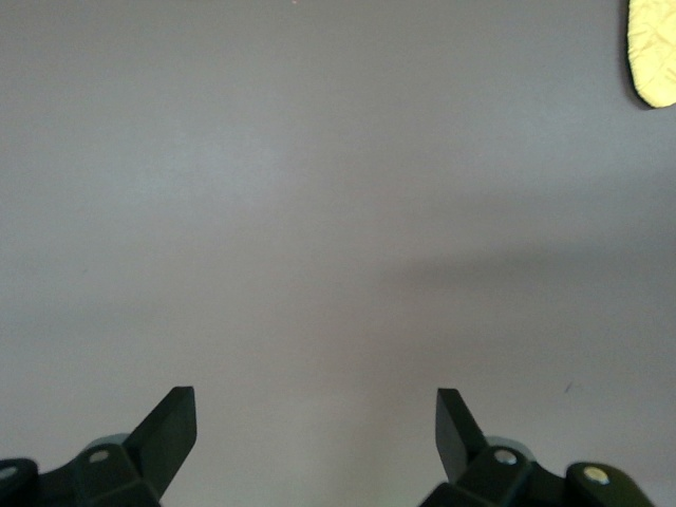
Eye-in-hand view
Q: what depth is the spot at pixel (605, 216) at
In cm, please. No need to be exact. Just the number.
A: 58
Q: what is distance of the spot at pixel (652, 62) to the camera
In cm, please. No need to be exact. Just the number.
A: 52
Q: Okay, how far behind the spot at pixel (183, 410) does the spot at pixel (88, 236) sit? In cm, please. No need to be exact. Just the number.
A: 46
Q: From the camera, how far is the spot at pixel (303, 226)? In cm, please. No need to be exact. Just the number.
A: 59
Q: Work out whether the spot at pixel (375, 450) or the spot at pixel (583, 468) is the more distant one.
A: spot at pixel (375, 450)
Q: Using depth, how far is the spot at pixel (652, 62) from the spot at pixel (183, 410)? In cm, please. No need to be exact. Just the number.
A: 67
